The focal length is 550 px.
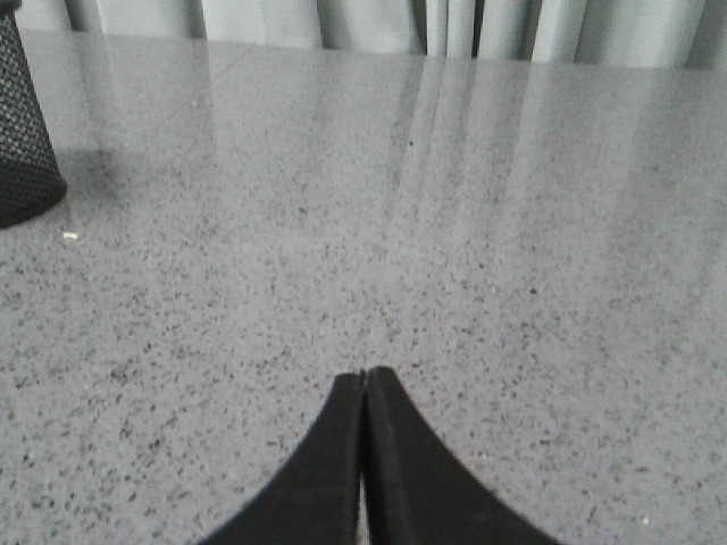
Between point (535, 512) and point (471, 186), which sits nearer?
point (535, 512)

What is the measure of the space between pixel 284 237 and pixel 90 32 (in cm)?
49.2

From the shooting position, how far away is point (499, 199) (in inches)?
12.61

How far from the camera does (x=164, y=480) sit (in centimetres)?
16.2

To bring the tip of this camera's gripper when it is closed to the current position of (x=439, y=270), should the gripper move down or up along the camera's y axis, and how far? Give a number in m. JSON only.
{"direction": "up", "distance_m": 0.027}

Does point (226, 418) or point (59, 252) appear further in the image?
point (59, 252)

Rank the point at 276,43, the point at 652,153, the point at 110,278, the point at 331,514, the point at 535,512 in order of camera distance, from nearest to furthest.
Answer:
1. the point at 331,514
2. the point at 535,512
3. the point at 110,278
4. the point at 652,153
5. the point at 276,43

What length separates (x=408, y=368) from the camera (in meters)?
0.204

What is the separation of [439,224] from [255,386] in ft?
0.459

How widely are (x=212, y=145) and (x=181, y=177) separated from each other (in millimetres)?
50

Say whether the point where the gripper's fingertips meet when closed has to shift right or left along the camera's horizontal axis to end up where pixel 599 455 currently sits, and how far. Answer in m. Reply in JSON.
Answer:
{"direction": "right", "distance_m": 0.072}

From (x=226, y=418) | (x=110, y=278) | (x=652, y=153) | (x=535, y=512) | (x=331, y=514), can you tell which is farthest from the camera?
(x=652, y=153)

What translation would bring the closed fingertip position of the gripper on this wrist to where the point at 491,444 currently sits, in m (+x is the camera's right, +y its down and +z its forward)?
(0.038, 0.026, 0.060)

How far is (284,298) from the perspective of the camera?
23.6 cm

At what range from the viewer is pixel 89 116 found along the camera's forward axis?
1.332 feet

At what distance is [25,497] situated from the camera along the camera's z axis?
0.156 m

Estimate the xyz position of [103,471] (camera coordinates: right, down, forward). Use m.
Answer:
(-0.077, 0.062, 0.164)

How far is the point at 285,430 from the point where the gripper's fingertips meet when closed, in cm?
7.1

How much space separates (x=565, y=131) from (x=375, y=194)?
0.599 feet

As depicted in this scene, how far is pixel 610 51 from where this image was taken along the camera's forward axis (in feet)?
1.968

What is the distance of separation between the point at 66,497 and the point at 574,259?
0.225 metres

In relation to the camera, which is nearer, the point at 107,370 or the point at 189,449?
the point at 189,449

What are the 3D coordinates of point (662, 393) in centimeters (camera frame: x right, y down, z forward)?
(10.4, 4.7, 19.8)

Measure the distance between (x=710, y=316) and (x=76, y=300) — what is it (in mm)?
264

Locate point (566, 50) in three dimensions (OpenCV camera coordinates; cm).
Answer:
(20.8, -22.1, 58.9)

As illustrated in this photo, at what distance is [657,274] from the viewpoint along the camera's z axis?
0.859ft

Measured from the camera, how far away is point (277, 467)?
16.7 centimetres
